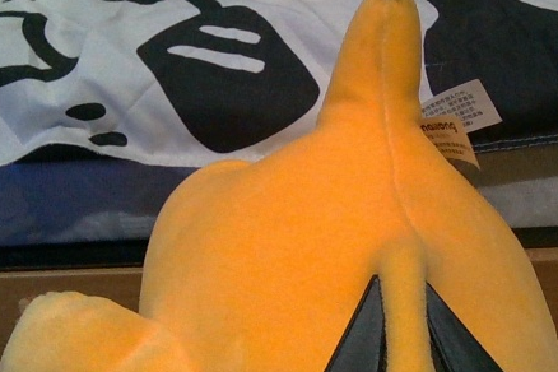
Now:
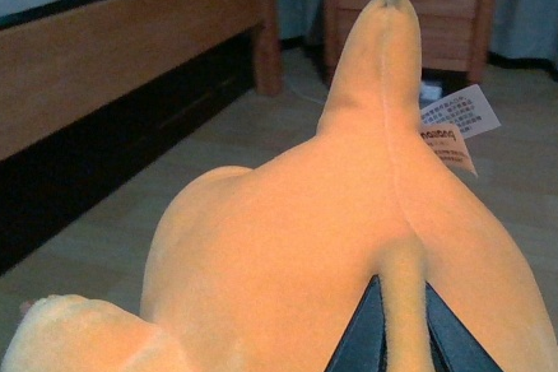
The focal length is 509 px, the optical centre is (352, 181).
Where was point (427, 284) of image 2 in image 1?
on the gripper
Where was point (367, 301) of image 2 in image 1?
on the gripper
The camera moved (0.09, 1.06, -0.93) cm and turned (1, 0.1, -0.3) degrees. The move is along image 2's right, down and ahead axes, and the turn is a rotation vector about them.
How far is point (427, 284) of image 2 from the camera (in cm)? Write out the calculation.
In image 1: it moves with the camera, so can't triangulate
Depth by eye ~ 9.2 cm
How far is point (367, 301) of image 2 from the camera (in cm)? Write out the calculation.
In image 1: it moves with the camera, so can't triangulate
Depth by eye ~ 8.7 cm
